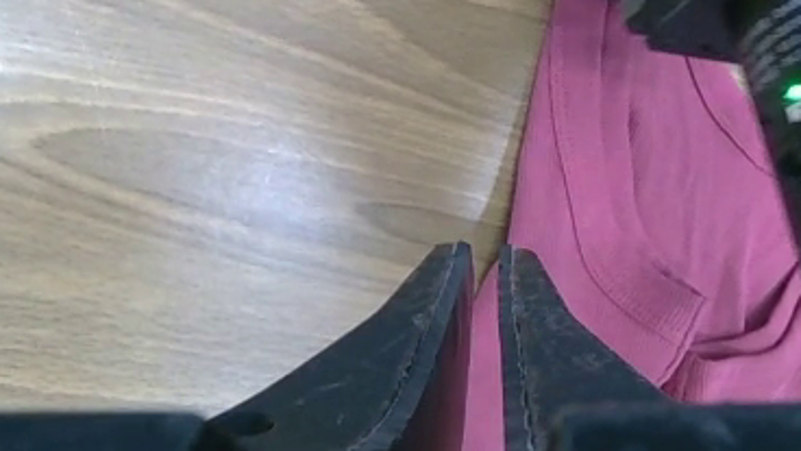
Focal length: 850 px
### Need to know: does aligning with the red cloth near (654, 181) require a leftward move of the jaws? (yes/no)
no

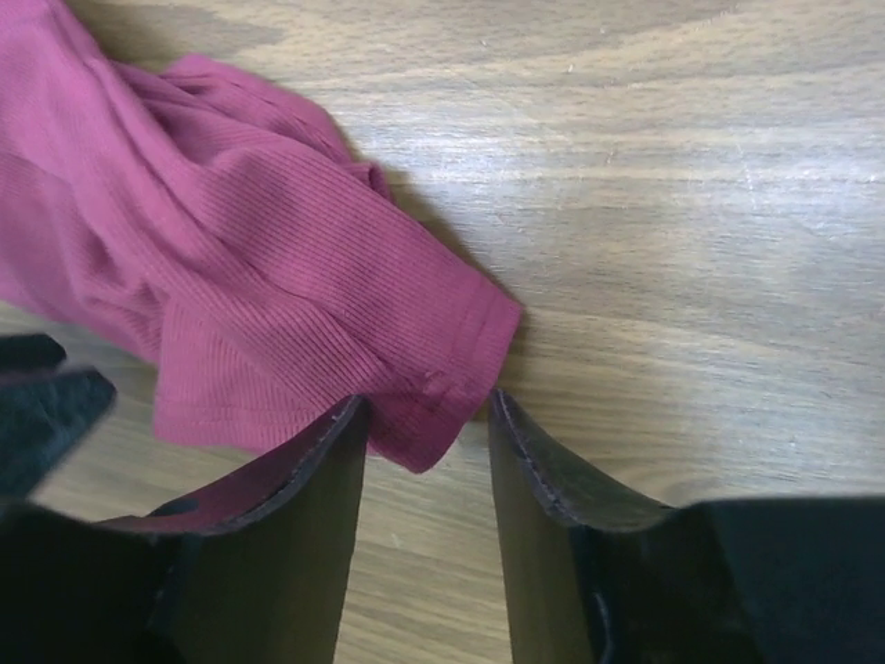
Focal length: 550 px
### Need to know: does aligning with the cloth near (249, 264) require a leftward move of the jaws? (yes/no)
yes

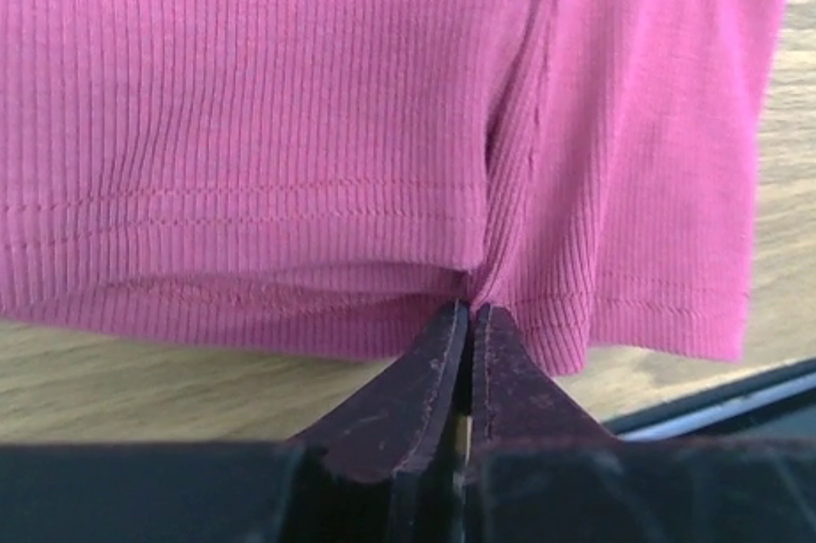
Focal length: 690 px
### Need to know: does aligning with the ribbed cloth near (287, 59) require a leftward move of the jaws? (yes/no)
yes

